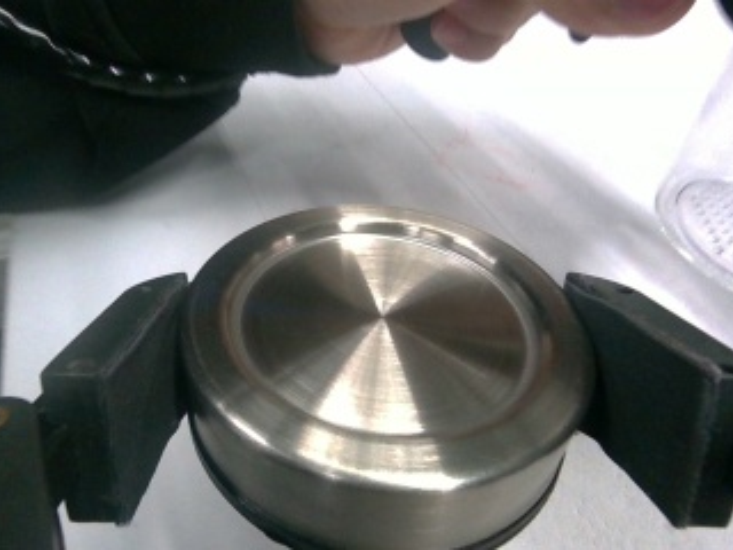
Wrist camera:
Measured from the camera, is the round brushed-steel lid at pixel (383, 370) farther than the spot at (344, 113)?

no

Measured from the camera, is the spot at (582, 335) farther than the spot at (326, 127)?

no

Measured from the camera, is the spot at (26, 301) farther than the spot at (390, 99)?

no

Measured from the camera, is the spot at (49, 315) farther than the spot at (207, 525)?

yes

